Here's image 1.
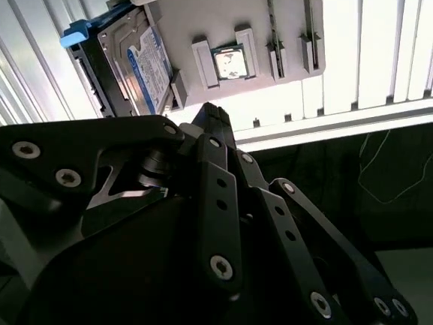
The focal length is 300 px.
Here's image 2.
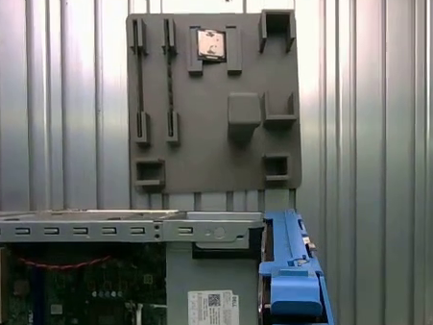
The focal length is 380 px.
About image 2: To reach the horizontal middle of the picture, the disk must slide left.
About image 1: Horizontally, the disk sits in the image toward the left.
